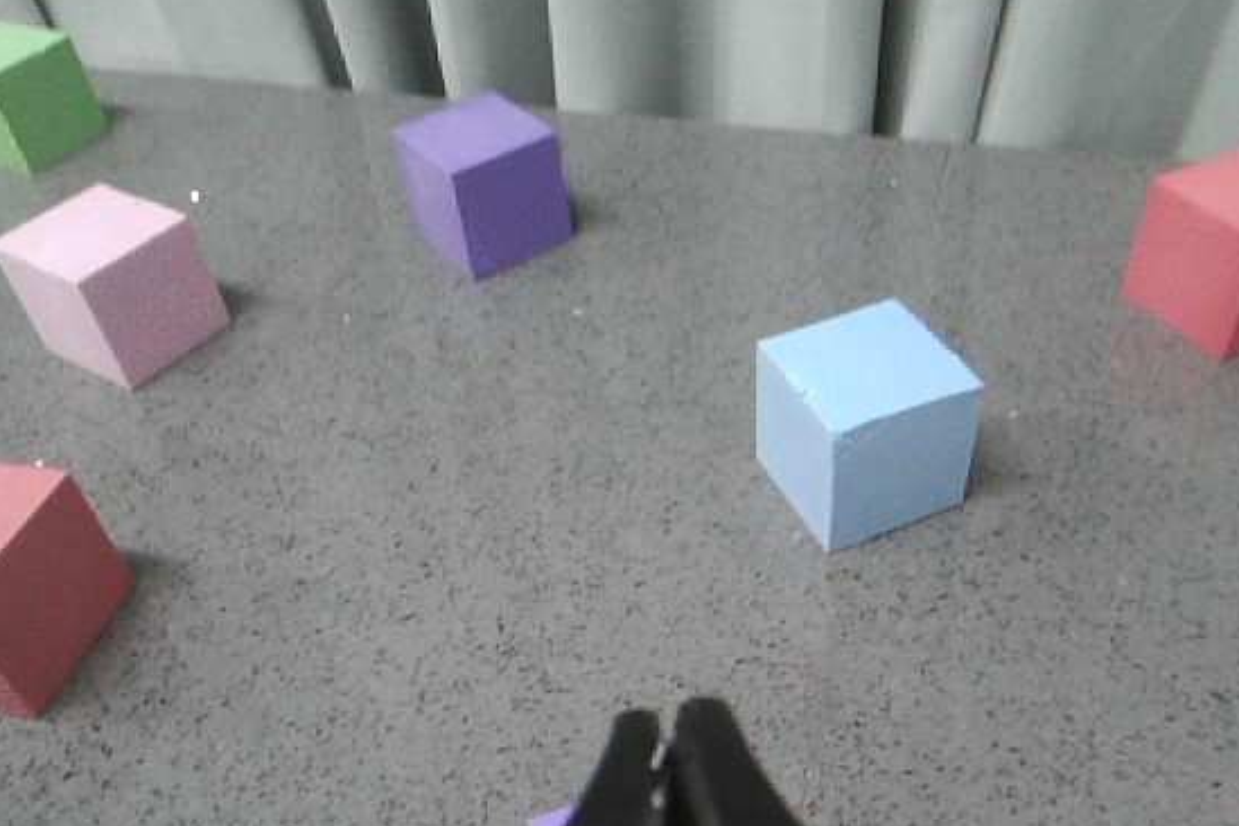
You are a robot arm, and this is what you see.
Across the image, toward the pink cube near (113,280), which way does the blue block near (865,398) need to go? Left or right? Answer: left
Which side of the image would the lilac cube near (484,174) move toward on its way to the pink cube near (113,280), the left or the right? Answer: left
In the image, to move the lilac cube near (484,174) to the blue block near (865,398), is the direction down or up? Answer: down
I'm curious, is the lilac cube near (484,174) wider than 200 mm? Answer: no
